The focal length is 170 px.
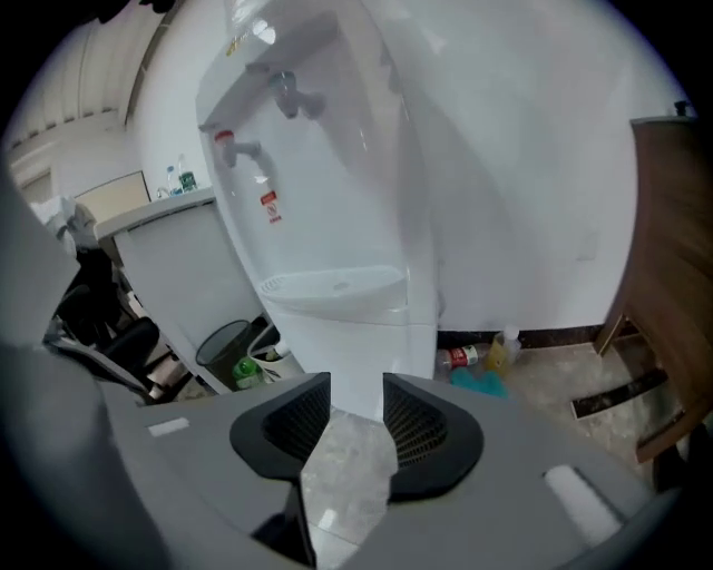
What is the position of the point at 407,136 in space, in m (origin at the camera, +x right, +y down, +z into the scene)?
(0.036, -0.109, 0.095)

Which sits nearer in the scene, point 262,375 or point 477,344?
point 477,344

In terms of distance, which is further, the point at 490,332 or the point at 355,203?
the point at 490,332

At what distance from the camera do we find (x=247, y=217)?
0.218 metres

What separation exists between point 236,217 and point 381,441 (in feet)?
1.847

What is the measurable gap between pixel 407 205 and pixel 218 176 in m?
0.270

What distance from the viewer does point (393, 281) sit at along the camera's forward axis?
0.509 feet

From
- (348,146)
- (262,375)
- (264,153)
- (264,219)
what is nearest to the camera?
(348,146)

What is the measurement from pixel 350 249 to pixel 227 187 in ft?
0.702

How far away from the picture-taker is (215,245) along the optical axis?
0.538 meters

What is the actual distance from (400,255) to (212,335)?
2.422 ft

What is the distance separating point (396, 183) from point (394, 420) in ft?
0.572

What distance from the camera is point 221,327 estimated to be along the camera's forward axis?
557 millimetres

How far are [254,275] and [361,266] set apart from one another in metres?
0.188

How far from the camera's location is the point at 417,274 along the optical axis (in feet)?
0.481

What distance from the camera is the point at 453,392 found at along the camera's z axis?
71 millimetres

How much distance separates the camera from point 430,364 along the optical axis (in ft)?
0.708

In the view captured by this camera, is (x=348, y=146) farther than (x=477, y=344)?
No

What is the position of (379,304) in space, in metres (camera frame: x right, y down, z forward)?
(0.022, 0.018, 0.166)

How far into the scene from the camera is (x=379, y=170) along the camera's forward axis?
4.97 inches

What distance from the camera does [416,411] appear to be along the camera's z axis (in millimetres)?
71

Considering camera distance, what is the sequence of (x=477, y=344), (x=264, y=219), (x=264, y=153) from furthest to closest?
(x=477, y=344), (x=264, y=219), (x=264, y=153)

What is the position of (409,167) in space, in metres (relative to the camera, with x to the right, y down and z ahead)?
(0.039, -0.089, 0.108)
